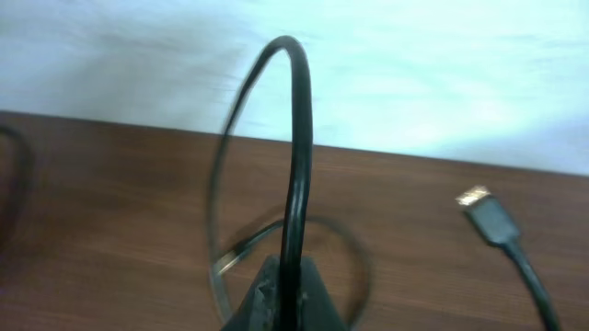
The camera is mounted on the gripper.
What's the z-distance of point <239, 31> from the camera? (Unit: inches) 8.9in.
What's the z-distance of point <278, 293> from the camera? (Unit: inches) 2.7in.
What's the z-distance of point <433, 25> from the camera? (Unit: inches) 7.9in.
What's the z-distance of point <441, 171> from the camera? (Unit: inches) 12.4in.
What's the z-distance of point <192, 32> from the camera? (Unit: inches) 9.1in.
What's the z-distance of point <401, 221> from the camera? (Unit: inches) 11.4in.
